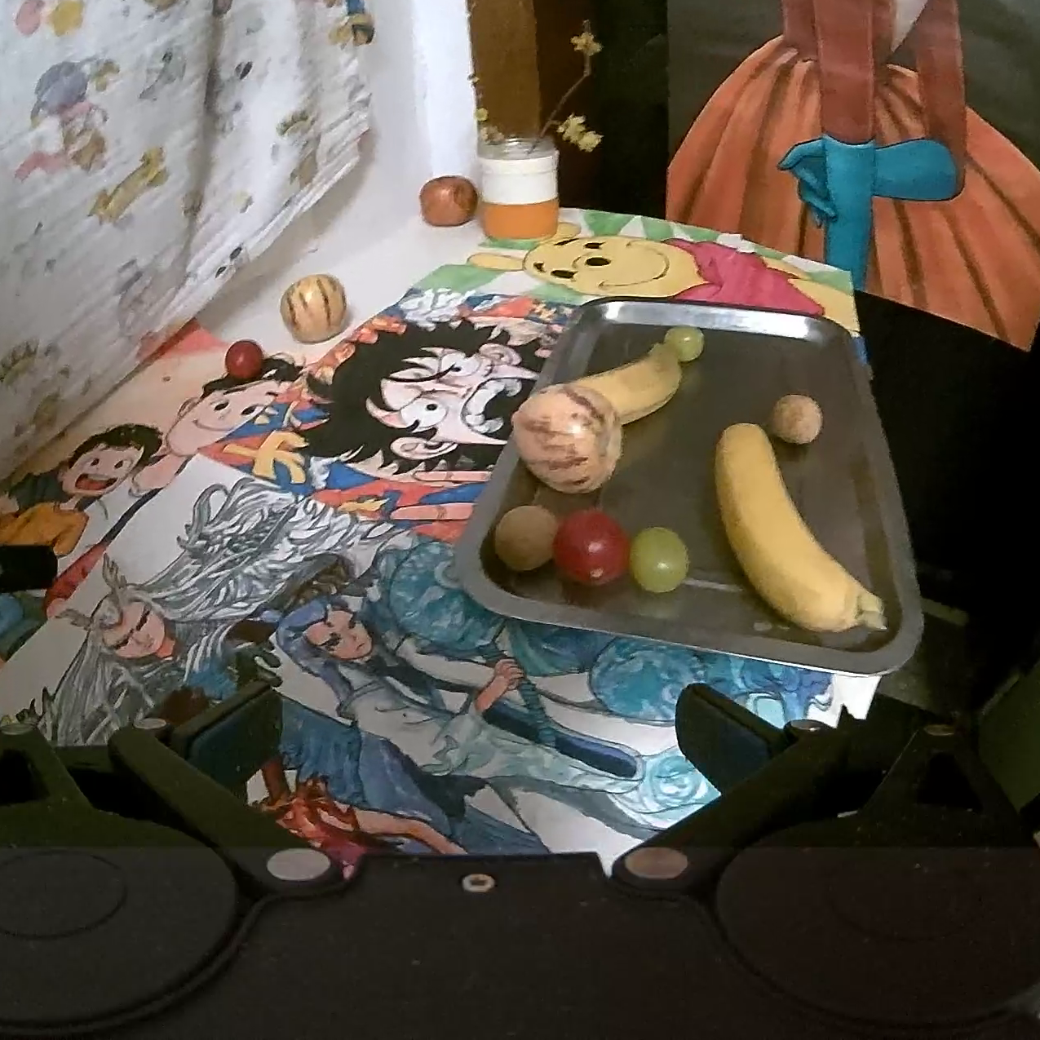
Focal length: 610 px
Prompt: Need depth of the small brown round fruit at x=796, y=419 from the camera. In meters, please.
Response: approx. 0.293 meters

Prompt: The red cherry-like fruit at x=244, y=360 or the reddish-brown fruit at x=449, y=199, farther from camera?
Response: the reddish-brown fruit

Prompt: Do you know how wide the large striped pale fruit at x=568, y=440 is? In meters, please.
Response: approx. 0.053 meters

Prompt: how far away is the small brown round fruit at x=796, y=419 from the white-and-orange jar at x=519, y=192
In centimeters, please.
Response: approx. 39.2 centimeters

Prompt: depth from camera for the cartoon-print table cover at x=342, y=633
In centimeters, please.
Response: approx. 24.6 centimeters

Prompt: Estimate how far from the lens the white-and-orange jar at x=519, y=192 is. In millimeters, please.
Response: approx. 535 millimeters

